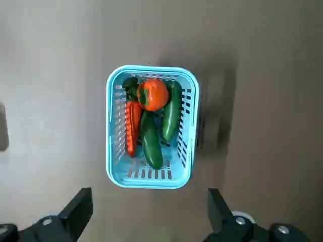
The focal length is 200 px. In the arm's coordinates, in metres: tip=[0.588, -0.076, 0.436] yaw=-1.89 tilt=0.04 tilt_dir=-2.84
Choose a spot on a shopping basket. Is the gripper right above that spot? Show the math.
Shopping basket: pixel (146, 182)
Spot straight below the gripper: (156, 118)
Error right in the image ≈ -0.023 m
Error up in the image ≈ -0.129 m
Image right, in the arm's axes = (cos(yaw), sin(yaw)) = (cos(-1.89), sin(-1.89)) = (-0.314, -0.949)
Image up, in the arm's axes = (-sin(yaw), cos(yaw)) = (0.949, -0.314)
Move = error right × image right + error up × image up = -0.023 × (-0.314, -0.949) + (-0.129) × (0.949, -0.314) = (-0.115, 0.062) m
Goal = tip + move = (0.588, -0.076) + (-0.115, 0.062) = (0.473, -0.014) m
Distance to move = √((-0.115)² + 0.062²) = 0.131 m
Lined up (within 0.02 m)? 0.131 ≥ 0.02, so no
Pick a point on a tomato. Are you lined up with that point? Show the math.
Tomato: pixel (152, 94)
Spot straight below the gripper: (156, 118)
Error right in the image ≈ -0.009 m
Error up in the image ≈ 0.071 m
Image right, in the arm's axes = (cos(yaw), sin(yaw)) = (cos(-1.89), sin(-1.89)) = (-0.314, -0.949)
Image up, in the arm's axes = (-sin(yaw), cos(yaw)) = (0.949, -0.314)
Move = error right × image right + error up × image up = -0.009 × (-0.314, -0.949) + 0.071 × (0.949, -0.314) = (0.070, -0.014) m
Goal = tip + move = (0.588, -0.076) + (0.070, -0.014) = (0.658, -0.090) m
Distance to move = √(0.070² + (-0.014)²) = 0.071 m
Lined up (within 0.02 m)? 0.071 ≥ 0.02, so no
